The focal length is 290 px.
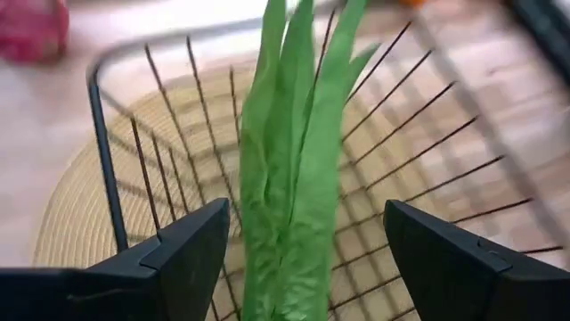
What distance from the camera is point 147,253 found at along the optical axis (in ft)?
0.209

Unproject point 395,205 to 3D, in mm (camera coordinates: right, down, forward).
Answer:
(37, 15, 98)

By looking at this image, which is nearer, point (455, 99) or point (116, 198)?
point (116, 198)

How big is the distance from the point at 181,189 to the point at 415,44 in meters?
0.369

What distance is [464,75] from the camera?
400 millimetres

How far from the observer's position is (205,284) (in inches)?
3.19

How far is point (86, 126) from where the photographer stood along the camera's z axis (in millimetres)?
295

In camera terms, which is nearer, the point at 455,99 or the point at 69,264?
the point at 69,264

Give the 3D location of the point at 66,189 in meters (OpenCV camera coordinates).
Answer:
(-0.209, 0.025, 0.270)

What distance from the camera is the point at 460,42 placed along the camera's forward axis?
0.425m

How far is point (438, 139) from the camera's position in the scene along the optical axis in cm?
35.0

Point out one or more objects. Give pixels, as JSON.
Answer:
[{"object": "pods", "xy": [298, 169]}]

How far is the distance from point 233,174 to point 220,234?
0.672 feet

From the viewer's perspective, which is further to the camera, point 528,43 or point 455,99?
point 528,43

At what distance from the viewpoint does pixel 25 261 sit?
24.5cm

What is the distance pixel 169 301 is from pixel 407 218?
6.9 centimetres

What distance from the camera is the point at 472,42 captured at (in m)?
0.429

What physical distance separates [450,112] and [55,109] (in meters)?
0.459
